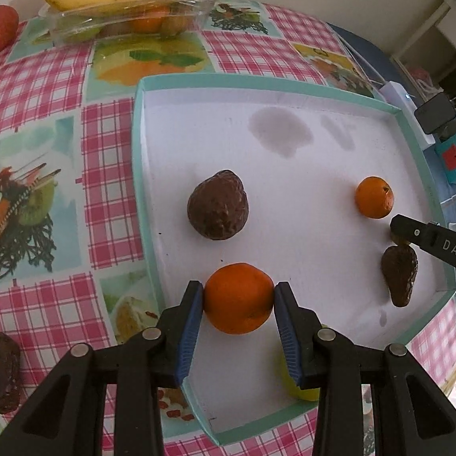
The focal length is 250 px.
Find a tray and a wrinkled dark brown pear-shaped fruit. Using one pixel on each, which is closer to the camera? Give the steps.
Tray: pixel (195, 125), depth ≈ 16.7 cm
Wrinkled dark brown pear-shaped fruit: pixel (217, 206), depth ≈ 12.6 cm
Compare the depths: 12.6 < 16.7
Answer: wrinkled dark brown pear-shaped fruit
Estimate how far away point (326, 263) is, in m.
0.171
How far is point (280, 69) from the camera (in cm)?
21.7
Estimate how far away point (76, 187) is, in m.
0.138
